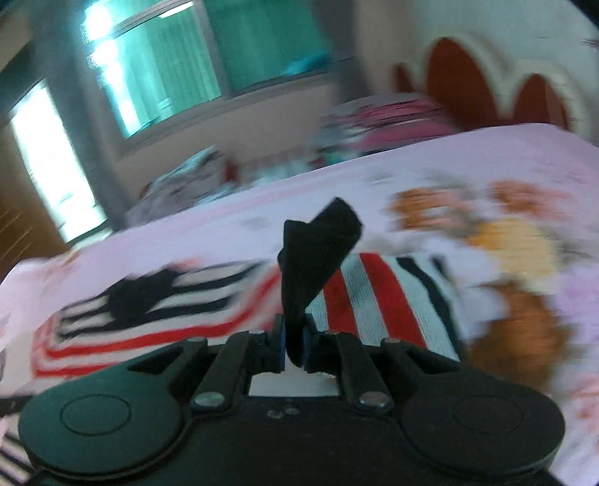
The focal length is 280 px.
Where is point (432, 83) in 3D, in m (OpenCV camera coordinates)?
(0.722, -0.905, 1.130)

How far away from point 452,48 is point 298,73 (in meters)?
1.097

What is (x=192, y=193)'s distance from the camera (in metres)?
1.323

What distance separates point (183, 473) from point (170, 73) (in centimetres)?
288.6

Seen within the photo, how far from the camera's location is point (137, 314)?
31.7 cm

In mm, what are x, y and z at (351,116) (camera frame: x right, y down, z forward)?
(217, -539, 974)

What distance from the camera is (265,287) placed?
303 mm

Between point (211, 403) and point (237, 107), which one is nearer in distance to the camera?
point (211, 403)

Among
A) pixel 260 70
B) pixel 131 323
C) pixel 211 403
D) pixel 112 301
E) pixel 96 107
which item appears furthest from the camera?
pixel 260 70

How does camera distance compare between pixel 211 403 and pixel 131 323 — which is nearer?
pixel 211 403

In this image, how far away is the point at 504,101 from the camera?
71.8 cm

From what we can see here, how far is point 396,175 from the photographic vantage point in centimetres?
43.6

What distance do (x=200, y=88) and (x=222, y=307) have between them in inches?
101.61

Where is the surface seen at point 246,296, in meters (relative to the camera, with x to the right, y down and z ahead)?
(-0.054, 0.045, 0.298)

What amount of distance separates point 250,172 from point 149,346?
1.419 metres

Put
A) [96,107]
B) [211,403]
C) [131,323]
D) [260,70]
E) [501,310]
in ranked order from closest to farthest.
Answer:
[211,403] < [501,310] < [131,323] < [96,107] < [260,70]

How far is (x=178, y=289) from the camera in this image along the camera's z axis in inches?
13.37

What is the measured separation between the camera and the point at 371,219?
36.0 cm

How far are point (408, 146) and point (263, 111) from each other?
1.406 m

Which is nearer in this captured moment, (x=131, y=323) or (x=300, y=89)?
(x=131, y=323)

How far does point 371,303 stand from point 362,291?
0.052 feet

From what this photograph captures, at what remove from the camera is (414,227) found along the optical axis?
32.2cm

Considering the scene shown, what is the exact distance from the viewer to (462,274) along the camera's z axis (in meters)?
0.243
